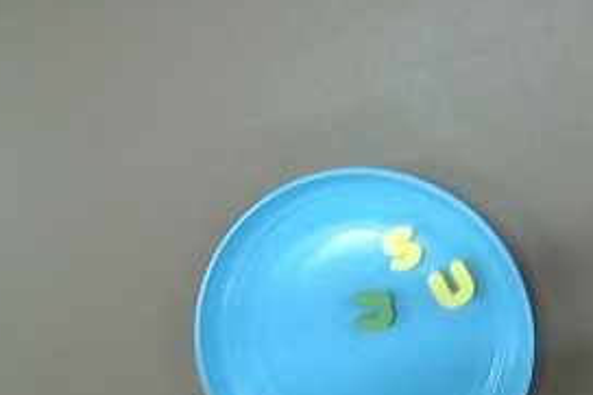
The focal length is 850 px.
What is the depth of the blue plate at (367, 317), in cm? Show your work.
Real size ≈ 19.7 cm
Opposite edges: (197, 338), (533, 338)
Size in the image = 533 − 197 = 336 px
Distance = focal length × real size / size in the image = 850 × 19.7 / 336 = 49.8 cm
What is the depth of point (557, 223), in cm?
48.9
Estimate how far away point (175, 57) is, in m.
0.518
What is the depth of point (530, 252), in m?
0.492
